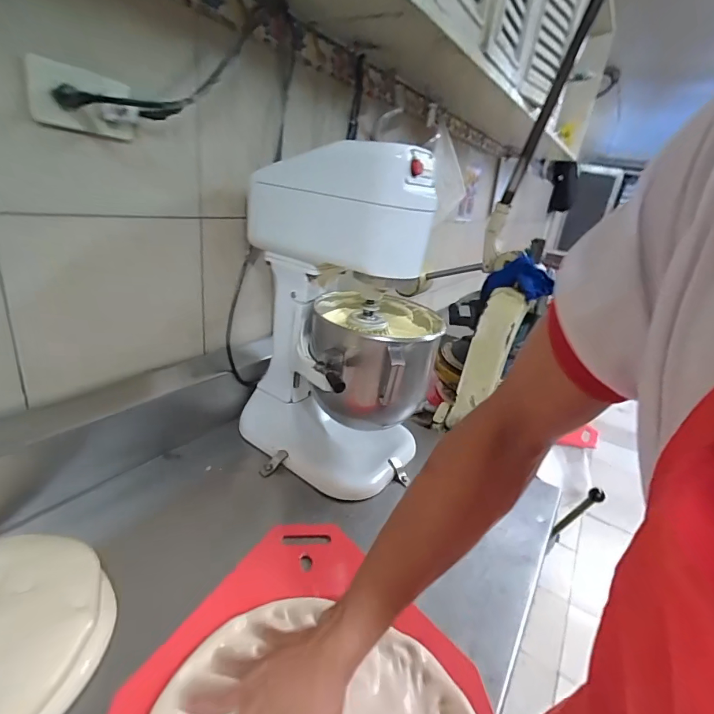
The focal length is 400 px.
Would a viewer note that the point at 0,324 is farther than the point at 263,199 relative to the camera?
No

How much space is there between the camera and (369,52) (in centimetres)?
91.2

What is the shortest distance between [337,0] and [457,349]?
844 mm

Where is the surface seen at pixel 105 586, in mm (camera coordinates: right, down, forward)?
(-309, 282, 494)

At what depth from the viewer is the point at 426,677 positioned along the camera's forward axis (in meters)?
0.456

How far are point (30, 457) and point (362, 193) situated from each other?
611 millimetres

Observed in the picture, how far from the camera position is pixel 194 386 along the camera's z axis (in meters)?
0.779

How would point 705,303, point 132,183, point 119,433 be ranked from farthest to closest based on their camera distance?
point 119,433 > point 132,183 > point 705,303

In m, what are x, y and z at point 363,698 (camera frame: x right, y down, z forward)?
(0.006, 0.362, 0.425)

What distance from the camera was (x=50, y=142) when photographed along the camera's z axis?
0.510m

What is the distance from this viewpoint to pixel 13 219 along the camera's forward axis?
0.504 m

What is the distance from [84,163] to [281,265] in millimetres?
320

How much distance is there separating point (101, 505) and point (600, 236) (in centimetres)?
76.1

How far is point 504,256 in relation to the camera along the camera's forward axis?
105.7 cm

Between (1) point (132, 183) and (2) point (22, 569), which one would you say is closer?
(2) point (22, 569)

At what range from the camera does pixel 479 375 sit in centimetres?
94.6

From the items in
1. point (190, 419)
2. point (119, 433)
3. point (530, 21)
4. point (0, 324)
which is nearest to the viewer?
point (0, 324)

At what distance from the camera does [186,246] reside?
0.712 m

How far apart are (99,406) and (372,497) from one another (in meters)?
0.485

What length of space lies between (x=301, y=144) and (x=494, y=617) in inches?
34.90

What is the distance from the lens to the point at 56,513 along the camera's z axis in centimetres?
60.9

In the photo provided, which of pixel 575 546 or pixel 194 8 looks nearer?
pixel 194 8

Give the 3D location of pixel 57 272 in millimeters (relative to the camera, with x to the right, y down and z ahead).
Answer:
(-420, -118, 563)
